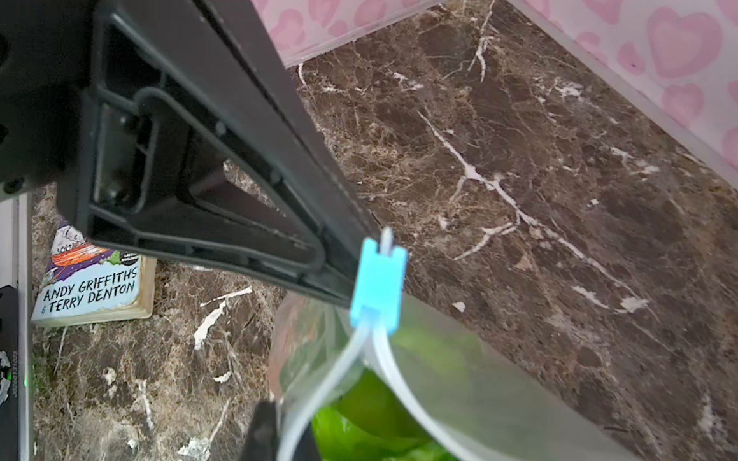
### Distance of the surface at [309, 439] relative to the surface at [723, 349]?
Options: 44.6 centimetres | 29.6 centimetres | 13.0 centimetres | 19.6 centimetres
44.6 centimetres

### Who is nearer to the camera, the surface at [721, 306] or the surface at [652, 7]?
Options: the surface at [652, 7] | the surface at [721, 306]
the surface at [721, 306]

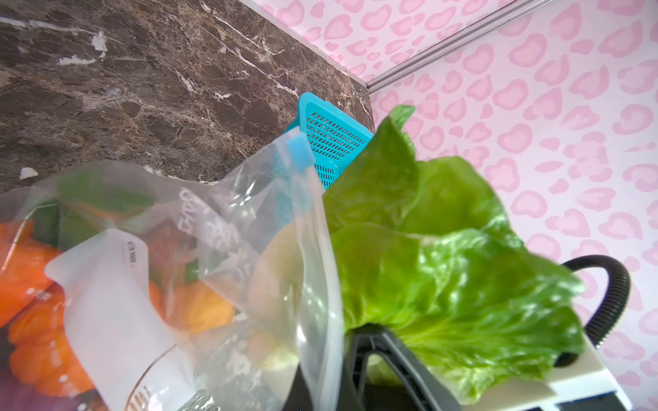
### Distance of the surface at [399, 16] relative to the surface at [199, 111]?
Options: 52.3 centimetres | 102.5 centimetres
52.3 centimetres

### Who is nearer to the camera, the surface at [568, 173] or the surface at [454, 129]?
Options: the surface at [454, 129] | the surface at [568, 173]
the surface at [568, 173]

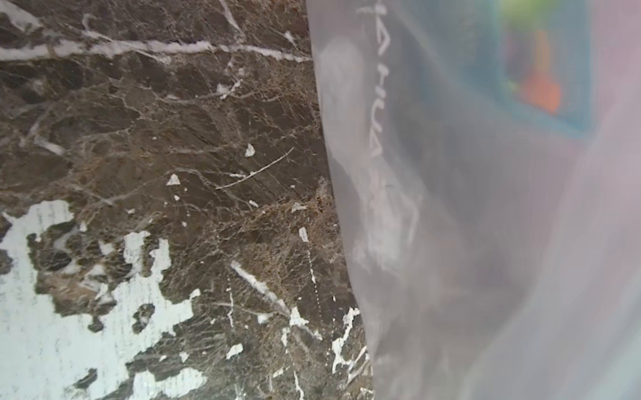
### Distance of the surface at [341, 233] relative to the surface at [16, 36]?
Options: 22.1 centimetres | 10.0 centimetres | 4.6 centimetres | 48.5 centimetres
22.1 centimetres

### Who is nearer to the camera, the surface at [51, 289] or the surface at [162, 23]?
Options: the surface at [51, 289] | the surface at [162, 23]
the surface at [51, 289]

